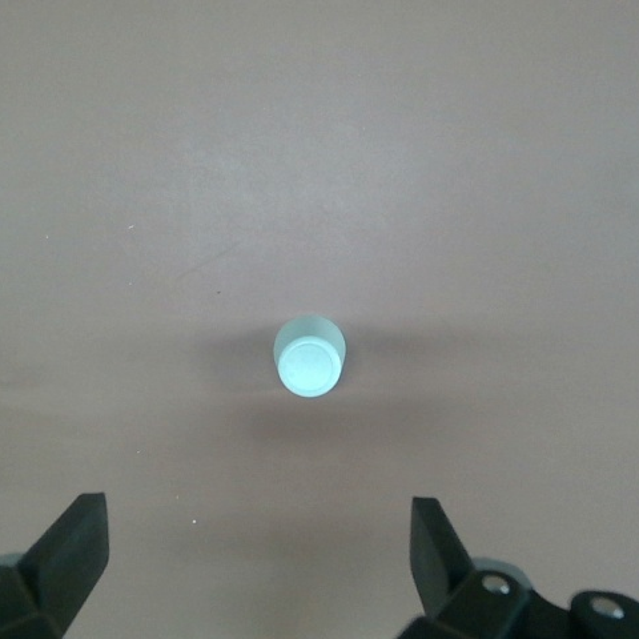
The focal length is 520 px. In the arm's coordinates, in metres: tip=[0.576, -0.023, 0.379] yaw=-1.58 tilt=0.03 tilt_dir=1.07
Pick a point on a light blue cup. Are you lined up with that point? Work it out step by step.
Light blue cup: at (309, 342)
Spot straight below the gripper: (291, 355)
Error right in the picture ≈ 0.016 m
Error up in the picture ≈ 0.010 m
Picture right, in the arm's axes = (cos(yaw), sin(yaw)) = (cos(-1.58), sin(-1.58)) = (-0.009, -1.000)
Picture up, in the arm's axes = (-sin(yaw), cos(yaw)) = (1.000, -0.009)
Move = error right · picture right + error up · picture up = 0.016 · (-0.009, -1.000) + 0.010 · (1.000, -0.009) = (0.010, -0.016) m
Target = tip + move = (0.576, -0.023) + (0.010, -0.016) = (0.586, -0.039) m
Length of the move = √(0.010² + (-0.016)²) = 0.019 m
Lined up (within 0.02 m)? 0.019 < 0.02, so yes
